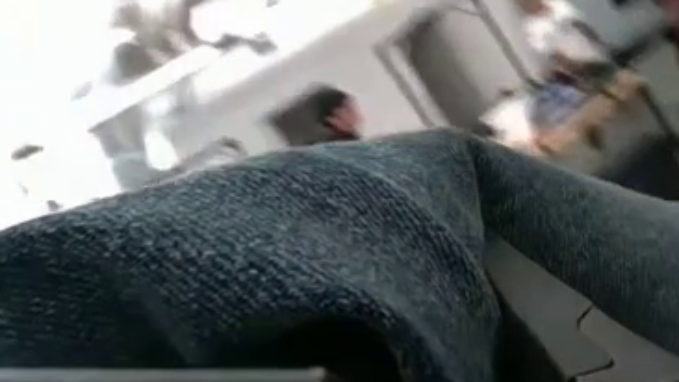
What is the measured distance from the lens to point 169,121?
3573 mm

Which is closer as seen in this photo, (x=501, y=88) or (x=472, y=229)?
(x=472, y=229)

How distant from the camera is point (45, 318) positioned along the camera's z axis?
70 mm

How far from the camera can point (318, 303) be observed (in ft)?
0.221

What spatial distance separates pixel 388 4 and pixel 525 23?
0.911 meters

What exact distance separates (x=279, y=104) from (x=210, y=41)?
55.5cm

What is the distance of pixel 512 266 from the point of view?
85 mm

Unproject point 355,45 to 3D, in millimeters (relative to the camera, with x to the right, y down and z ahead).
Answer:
(104, -922, 3758)

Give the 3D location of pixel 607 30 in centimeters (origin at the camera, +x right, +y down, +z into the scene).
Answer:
(180.3, -107.6, 387.2)

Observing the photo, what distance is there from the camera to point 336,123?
373.3 centimetres

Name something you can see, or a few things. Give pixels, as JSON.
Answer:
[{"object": "dark teal-green garment", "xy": [422, 241]}]

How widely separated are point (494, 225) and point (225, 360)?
0.204 ft

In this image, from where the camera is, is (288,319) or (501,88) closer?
(288,319)

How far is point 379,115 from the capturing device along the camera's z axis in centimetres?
376.6

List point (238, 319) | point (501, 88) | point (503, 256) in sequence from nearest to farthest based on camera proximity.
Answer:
point (238, 319) → point (503, 256) → point (501, 88)

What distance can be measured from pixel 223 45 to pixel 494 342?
3.729m

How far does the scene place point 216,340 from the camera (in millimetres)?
67

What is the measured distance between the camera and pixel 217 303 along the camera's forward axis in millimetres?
67
